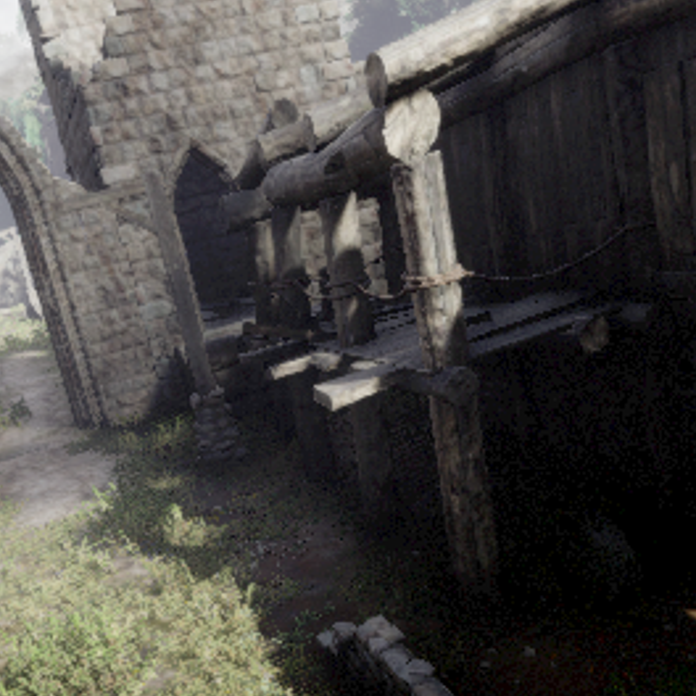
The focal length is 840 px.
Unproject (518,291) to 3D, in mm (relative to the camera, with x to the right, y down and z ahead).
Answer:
(1957, -639, 10305)

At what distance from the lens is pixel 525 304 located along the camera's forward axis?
29.7 ft

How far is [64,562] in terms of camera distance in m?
10.6

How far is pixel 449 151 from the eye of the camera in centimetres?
1131

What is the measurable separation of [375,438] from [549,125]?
3.83 meters

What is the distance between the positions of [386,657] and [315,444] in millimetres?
6165

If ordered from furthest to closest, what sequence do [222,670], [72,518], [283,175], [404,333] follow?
[72,518]
[283,175]
[404,333]
[222,670]

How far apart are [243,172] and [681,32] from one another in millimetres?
7411

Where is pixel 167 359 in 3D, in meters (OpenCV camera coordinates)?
(-3.96, 0.29, 17.94)

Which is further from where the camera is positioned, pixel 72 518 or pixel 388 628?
pixel 72 518

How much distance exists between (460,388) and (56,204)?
12501 millimetres

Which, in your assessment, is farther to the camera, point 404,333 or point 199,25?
point 199,25

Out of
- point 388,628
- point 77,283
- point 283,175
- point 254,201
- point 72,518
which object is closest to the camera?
point 388,628

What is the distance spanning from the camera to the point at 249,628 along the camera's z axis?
830 cm

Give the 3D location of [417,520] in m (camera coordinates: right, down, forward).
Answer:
(0.80, 2.11, 10.20)

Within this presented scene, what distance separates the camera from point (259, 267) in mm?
13835

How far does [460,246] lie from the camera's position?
11.6 m

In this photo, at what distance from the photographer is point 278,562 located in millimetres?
9466

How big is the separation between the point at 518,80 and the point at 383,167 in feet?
8.05

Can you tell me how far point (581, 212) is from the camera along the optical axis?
886 centimetres

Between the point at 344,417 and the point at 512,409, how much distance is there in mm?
4588

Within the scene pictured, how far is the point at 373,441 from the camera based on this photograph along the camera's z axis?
9.86m
